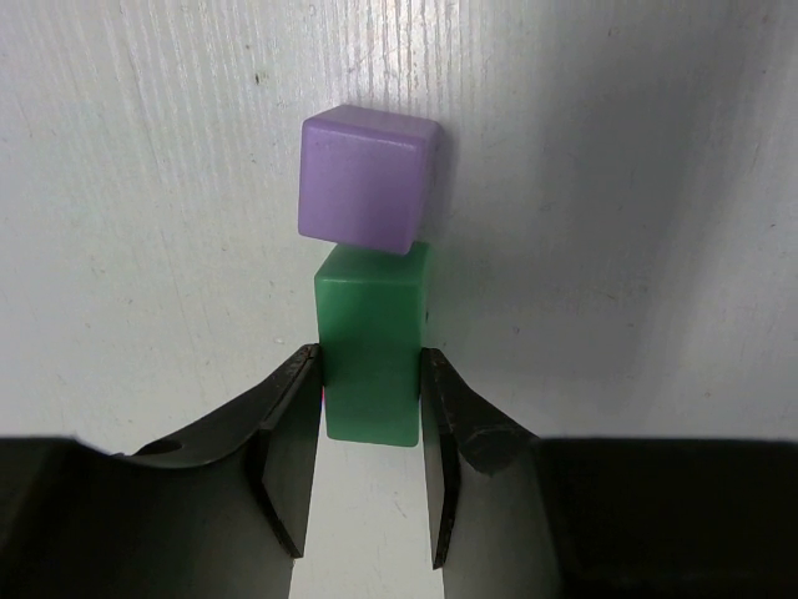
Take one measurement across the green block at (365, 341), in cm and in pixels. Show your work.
Actual size ≈ 2.8 cm
Endpoints: (319, 339), (420, 345)
Size in pixels = √((420 − 319)² + (345 − 339)²) = 101 px
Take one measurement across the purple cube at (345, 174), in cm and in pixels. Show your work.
Actual size ≈ 3.1 cm
Endpoints: (301, 167), (427, 189)
Size in pixels = √((427 − 301)² + (189 − 167)²) = 128 px
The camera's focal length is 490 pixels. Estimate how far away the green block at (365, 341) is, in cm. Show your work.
Distance from the camera = focal length × actual size / size in pixels = 490 × 2.8 / 101 = 13.6 cm
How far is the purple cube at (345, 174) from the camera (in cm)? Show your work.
Distance from the camera = focal length × actual size / size in pixels = 490 × 3.1 / 128 = 11.9 cm
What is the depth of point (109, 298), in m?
0.191
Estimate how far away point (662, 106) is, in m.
0.123
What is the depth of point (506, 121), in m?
0.132
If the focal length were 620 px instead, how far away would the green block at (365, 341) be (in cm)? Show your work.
Distance from the camera = focal length × actual size / size in pixels = 620 × 2.8 / 101 = 17.2 cm
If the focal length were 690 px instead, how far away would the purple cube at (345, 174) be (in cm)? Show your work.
Distance from the camera = focal length × actual size / size in pixels = 690 × 3.1 / 128 = 16.7 cm
